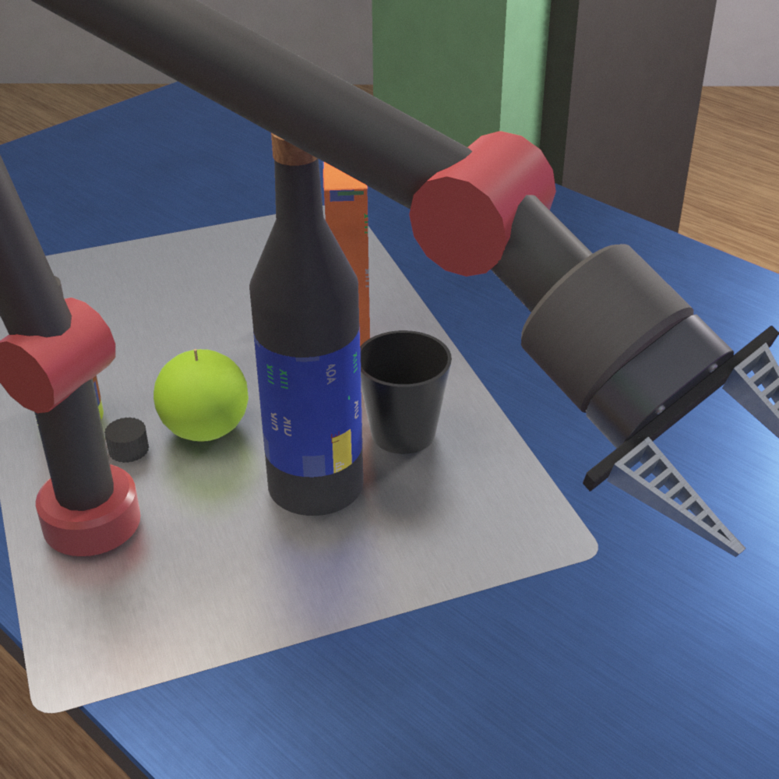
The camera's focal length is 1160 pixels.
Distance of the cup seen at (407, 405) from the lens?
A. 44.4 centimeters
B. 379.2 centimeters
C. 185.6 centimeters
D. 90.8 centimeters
D
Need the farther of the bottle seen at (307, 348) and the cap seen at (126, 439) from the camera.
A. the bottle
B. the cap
B
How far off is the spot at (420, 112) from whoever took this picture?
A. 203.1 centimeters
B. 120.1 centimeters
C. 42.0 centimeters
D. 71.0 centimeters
A
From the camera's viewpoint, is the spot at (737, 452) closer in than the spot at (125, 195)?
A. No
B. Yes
B
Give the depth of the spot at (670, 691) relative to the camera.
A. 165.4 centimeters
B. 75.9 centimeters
B
